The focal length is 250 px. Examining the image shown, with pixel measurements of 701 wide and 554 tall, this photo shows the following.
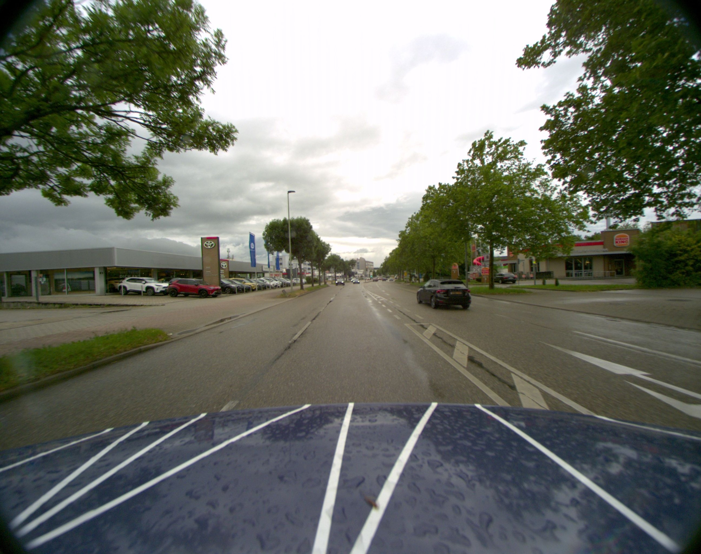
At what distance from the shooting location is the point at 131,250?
845 inches

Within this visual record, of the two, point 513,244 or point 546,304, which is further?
point 513,244

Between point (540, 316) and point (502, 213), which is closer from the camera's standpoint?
point (540, 316)

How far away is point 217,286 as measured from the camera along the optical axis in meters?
21.6

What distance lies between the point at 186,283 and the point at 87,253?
8.43m

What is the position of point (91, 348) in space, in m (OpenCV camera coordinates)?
(-6.03, 1.59, 5.70)

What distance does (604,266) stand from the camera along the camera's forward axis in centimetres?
3540

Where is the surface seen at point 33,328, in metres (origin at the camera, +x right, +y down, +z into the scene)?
(-11.84, 1.80, 9.17)

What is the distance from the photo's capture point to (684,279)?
16.2 m

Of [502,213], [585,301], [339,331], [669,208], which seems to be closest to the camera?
[339,331]

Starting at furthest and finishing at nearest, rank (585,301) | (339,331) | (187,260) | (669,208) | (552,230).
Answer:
(187,260), (552,230), (585,301), (669,208), (339,331)

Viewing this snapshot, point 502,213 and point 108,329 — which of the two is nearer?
point 108,329

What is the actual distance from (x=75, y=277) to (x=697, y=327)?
37.0m

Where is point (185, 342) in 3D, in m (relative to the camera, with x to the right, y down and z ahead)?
(-4.82, 1.81, 7.14)

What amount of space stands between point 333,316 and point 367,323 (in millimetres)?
2466

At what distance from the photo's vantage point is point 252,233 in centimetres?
2953

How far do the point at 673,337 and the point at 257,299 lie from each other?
2115cm

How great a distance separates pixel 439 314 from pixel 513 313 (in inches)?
134

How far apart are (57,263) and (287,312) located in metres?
22.7

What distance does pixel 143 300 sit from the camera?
18.5m

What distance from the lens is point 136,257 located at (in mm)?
21954

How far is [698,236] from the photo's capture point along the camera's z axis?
1620cm

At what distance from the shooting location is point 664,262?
665 inches
